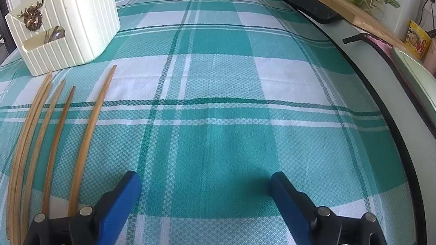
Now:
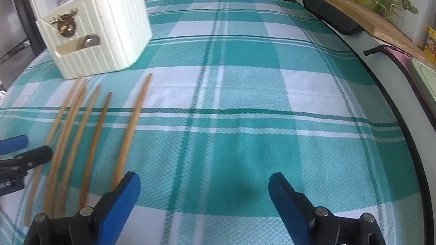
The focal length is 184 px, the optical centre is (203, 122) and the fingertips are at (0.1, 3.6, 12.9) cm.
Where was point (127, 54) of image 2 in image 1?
[93, 46]
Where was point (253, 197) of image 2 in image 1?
[223, 196]
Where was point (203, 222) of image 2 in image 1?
[169, 225]
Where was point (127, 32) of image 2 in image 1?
[94, 23]
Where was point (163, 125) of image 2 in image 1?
[125, 119]
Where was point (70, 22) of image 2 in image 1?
[36, 15]
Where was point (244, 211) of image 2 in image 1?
[214, 212]
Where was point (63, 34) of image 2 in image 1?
[29, 27]
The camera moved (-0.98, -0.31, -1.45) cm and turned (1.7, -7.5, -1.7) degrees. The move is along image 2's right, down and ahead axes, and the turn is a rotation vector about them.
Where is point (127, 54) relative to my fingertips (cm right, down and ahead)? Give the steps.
Same point in image 1: (93, 46)
Lens distortion: too large to triangulate
Depth by eye ≈ 23.0 cm
Right of the camera ≈ -10.7 cm
Down from the camera ≈ -9.4 cm
Offset = (right, down, depth) − fingertips = (-10.7, -9.4, 23.0) − (0.1, 3.6, 12.9) = (-10.8, -13.0, 10.1) cm
Between the fingers? no
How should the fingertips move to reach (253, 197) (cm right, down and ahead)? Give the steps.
Same point in image 1: (223, 196)
Lens distortion: small
With the camera's turn undone = (223, 196) rotated by (-1.7, 7.5, 1.7) degrees = (246, 205)
Disparity in y = 205 − 197 = 8 px, too small to triangulate
Depth by eye ≈ 11.9 cm
Right of the camera ≈ 3.5 cm
Down from the camera ≈ 5.4 cm
Offset = (right, down, depth) − fingertips = (3.5, 5.4, 11.9) − (0.1, 3.6, 12.9) = (3.4, 1.8, -1.0) cm
Between the fingers? maybe
